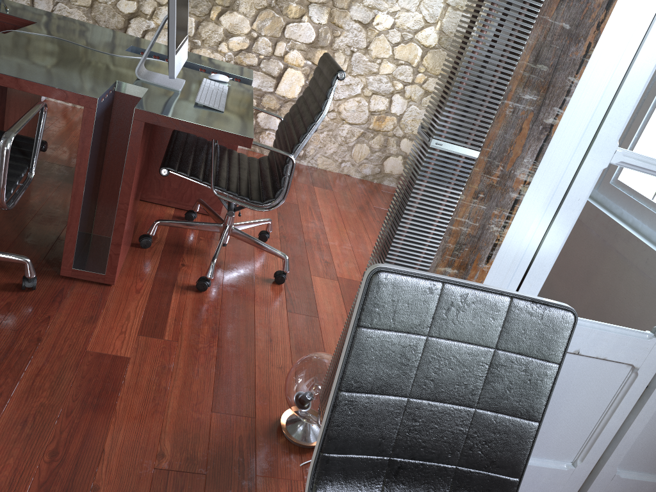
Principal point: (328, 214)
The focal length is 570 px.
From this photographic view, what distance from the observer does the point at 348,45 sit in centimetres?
403

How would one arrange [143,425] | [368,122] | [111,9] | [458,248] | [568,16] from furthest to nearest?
[368,122] > [111,9] > [143,425] > [458,248] > [568,16]

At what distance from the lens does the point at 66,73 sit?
2.08 meters

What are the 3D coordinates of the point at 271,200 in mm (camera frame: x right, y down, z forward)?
(-232, -56, 2345)

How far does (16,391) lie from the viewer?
65.1 inches

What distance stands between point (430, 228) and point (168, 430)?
101 centimetres

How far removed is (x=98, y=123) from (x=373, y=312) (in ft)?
4.86

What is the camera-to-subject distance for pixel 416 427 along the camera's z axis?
3.48 feet

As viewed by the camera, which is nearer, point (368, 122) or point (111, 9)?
point (111, 9)

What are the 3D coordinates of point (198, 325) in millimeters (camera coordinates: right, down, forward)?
(-500, 427, 2186)

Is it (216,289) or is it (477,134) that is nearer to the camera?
(477,134)

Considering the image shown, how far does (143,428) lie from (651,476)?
159 centimetres

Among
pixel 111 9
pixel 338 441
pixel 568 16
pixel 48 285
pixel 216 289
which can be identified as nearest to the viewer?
pixel 338 441

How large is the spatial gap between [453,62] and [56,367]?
4.90 feet

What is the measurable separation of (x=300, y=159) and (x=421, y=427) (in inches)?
133

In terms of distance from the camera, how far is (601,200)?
1355mm

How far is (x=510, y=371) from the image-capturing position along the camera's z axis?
1.07m

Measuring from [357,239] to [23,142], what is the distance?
1888 mm

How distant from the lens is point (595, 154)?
128 cm

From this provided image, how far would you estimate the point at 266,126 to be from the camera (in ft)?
13.8

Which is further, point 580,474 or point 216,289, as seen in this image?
point 216,289

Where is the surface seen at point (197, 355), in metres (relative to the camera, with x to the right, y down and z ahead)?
(-0.47, 0.51, 2.03)

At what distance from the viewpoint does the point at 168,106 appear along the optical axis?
6.87 feet
